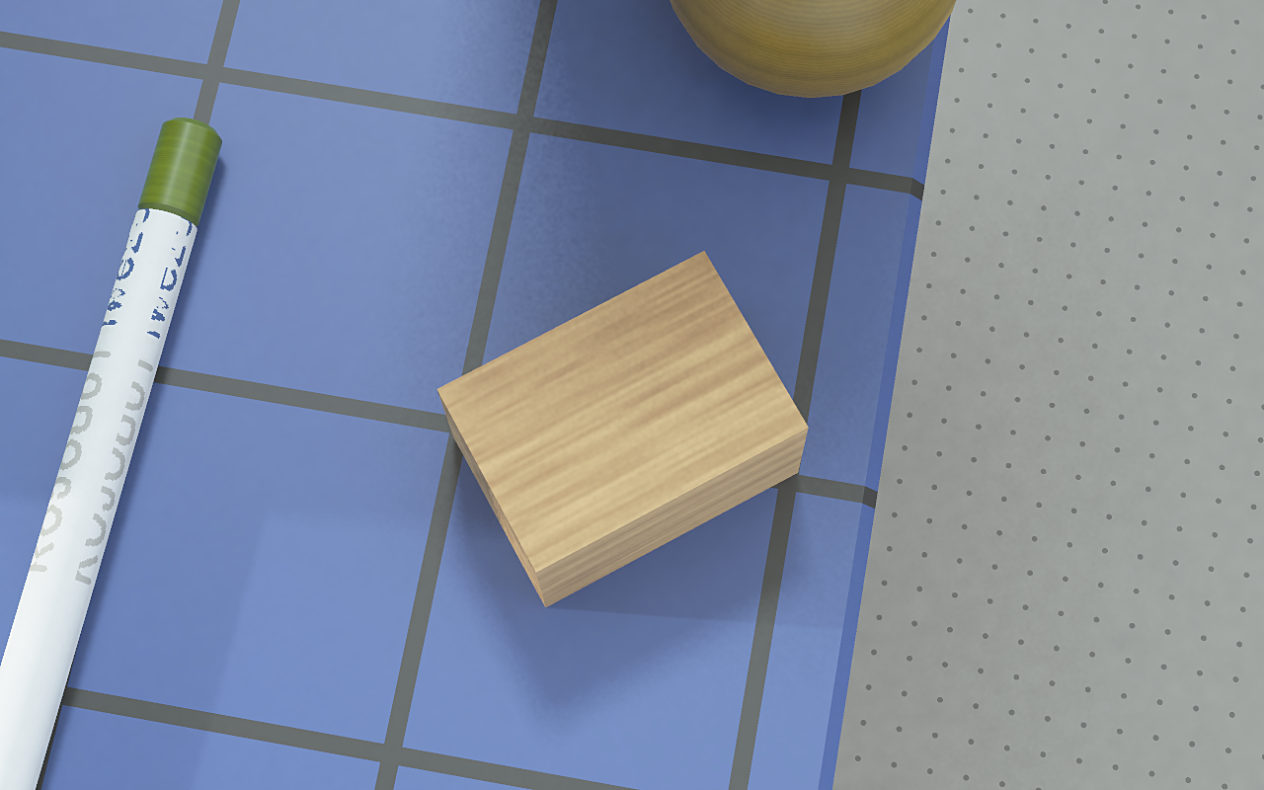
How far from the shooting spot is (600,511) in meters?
0.281

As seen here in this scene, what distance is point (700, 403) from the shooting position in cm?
28.5

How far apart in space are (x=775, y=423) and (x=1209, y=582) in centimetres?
98.7

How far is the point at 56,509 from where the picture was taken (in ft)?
0.978

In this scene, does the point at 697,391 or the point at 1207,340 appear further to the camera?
the point at 1207,340

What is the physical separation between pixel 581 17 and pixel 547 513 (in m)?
0.084

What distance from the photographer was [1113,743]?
1195 millimetres

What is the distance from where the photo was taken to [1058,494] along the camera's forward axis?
123.5 cm

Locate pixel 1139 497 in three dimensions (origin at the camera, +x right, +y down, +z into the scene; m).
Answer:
(0.283, 0.057, 1.234)

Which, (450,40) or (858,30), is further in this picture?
(450,40)

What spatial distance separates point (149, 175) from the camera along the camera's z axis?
1.026ft

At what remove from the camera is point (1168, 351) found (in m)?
1.258

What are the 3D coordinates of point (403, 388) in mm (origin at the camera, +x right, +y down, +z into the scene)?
(-32, -1, 311)

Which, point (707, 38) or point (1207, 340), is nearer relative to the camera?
point (707, 38)

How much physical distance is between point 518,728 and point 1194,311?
102.8cm

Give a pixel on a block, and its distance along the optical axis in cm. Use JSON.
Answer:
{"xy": [625, 428], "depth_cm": 28.4}

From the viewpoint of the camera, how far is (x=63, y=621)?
29.4 centimetres

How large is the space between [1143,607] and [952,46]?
350 mm
